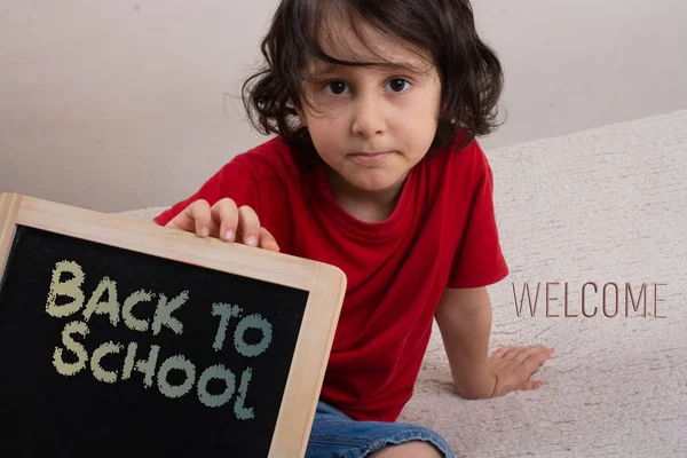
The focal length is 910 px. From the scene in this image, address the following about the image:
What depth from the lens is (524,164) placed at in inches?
68.7

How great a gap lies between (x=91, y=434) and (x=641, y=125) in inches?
51.1

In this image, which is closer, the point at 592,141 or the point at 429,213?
the point at 429,213

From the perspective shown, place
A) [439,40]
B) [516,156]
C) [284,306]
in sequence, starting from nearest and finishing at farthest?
[284,306]
[439,40]
[516,156]

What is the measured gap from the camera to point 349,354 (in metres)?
1.11

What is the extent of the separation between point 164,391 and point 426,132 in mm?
399

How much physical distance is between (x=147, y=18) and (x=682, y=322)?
134cm

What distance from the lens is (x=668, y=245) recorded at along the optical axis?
1.54m

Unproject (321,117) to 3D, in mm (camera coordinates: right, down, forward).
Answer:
(-24, -118, 961)

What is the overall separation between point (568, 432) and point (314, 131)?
50cm

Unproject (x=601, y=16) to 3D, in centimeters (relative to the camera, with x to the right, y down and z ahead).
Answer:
(67, -55, 235)

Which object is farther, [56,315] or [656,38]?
[656,38]

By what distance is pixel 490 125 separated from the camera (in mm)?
1224

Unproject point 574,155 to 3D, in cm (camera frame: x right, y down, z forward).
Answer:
(44, -14, 175)

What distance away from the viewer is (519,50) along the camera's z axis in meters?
2.33

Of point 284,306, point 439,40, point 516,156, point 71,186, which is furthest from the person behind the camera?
point 71,186

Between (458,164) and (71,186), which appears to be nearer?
(458,164)

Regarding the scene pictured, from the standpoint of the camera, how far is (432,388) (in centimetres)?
136

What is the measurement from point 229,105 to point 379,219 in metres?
1.17

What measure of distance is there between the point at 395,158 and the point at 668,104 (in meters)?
1.70

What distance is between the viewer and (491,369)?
134 centimetres

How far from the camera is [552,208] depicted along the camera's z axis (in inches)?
64.9

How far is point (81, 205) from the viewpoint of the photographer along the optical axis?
85.6 inches
